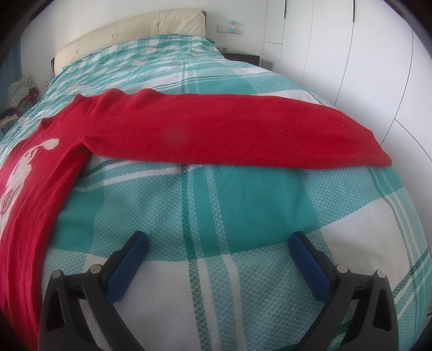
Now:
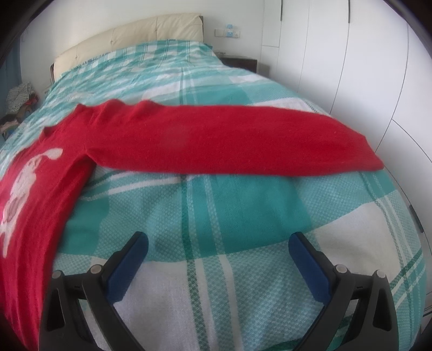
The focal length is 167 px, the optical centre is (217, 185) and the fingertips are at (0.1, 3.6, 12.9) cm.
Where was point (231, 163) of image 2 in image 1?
[236, 153]
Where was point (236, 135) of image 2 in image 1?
[241, 124]
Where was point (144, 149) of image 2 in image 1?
[143, 138]
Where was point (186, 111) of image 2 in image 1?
[187, 100]
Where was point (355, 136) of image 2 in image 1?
[363, 130]
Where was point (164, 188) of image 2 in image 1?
[163, 178]
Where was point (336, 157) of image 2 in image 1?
[345, 151]
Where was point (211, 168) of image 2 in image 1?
[214, 158]
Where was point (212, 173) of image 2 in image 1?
[216, 163]
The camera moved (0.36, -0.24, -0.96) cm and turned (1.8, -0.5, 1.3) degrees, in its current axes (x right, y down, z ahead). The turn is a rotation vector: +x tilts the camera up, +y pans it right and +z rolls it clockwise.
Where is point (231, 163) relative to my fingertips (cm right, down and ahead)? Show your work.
Match in image 1: (236, 153)
Lens distortion: small
Without the rotation = (236, 153) rotated by (-1.8, 0.5, -1.3) degrees = (237, 158)
Disparity in x = 237 - 231 = 6 px, too small to triangulate
Estimated depth ≈ 13.8 cm
Right of the camera = (x - centre x) · depth / focal length = (231 - 217) · 13.8 / 167 = 1.2 cm
Down from the camera = (y - centre y) · depth / focal length = (163 - 185) · 13.8 / 167 = -1.8 cm
From the fingertips = (right, down, depth) - fingertips = (1.2, -1.8, 13.8) - (0.1, 3.6, 12.9) = (1.1, -5.4, 0.9) cm
Between the fingers? no
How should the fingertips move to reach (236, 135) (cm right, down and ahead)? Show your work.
Match in image 1: (241, 124)
Lens distortion: small
Without the rotation = (241, 124) rotated by (-1.8, 0.5, -1.3) degrees = (241, 129)
Disparity in y = 129 - 135 = -6 px, too small to triangulate
Estimated depth ≈ 15.2 cm
Right of the camera ≈ 1.8 cm
Down from the camera ≈ -4.8 cm
From the fingertips = (right, down, depth) - fingertips = (1.8, -4.8, 15.2) - (0.1, 3.6, 12.9) = (1.7, -8.4, 2.3) cm
Between the fingers? no
